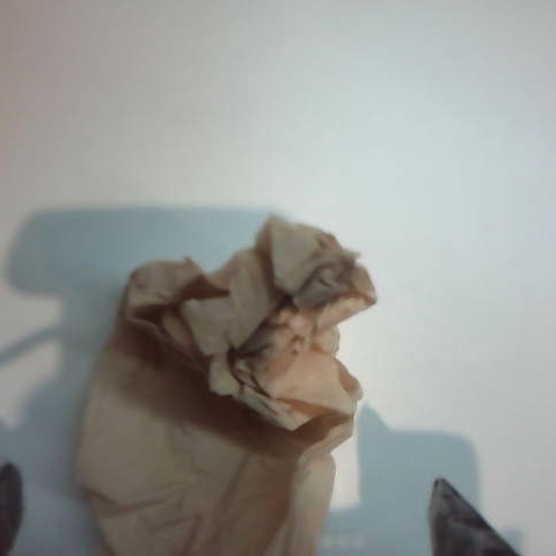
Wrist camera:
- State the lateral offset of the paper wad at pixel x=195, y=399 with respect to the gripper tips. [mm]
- left: 13 millimeters
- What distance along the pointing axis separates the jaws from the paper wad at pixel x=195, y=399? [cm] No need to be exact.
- ~4 centimeters
